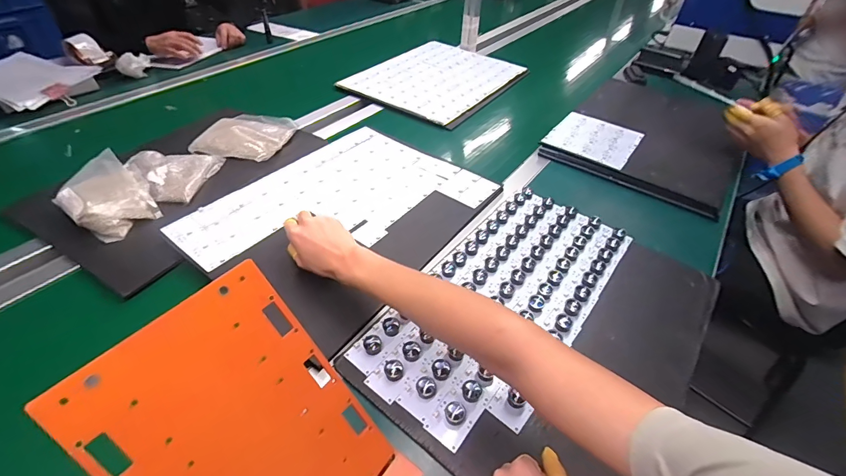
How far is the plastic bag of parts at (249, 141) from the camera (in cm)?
85.4
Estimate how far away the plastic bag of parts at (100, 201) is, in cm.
66.9
